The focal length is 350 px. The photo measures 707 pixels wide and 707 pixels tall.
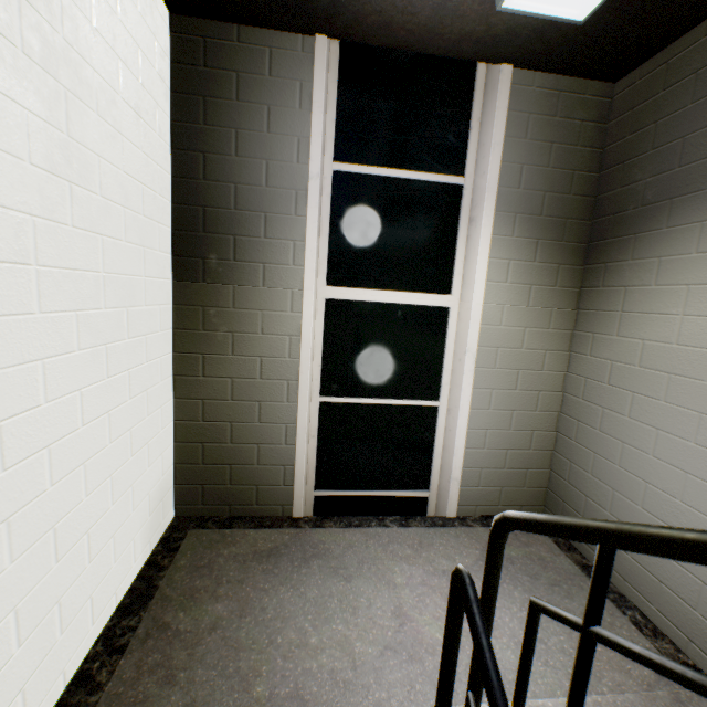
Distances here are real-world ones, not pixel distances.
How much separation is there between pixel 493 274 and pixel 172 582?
115 inches

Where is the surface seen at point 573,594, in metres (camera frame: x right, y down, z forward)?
(1.37, 1.50, 2.20)

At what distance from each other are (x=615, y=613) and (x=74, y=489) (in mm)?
2950

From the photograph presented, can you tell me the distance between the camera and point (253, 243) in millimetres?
2424

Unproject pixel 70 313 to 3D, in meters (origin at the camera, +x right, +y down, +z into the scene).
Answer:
(-1.14, -0.16, 1.42)

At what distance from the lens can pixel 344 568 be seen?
7.48ft

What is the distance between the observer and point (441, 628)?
1.91 m

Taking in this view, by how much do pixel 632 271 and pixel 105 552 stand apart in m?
3.45

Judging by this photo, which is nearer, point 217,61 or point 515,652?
point 515,652

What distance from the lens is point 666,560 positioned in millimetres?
1982

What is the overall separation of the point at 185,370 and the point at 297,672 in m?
1.87

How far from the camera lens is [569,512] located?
2725mm

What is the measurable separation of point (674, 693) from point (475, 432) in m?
1.61

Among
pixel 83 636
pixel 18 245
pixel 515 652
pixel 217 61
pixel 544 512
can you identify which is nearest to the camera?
pixel 18 245

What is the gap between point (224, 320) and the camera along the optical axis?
8.16ft

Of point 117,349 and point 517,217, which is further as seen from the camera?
point 517,217

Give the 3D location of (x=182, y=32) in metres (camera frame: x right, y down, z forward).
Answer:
(-1.05, -1.98, 2.18)

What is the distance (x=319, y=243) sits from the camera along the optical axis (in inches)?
103

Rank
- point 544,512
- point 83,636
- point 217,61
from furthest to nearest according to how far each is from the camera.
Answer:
point 544,512
point 217,61
point 83,636

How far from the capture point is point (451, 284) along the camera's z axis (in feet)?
9.22

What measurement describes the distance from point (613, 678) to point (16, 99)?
337cm

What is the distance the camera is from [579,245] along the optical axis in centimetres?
268

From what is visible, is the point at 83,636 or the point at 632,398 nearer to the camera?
the point at 83,636
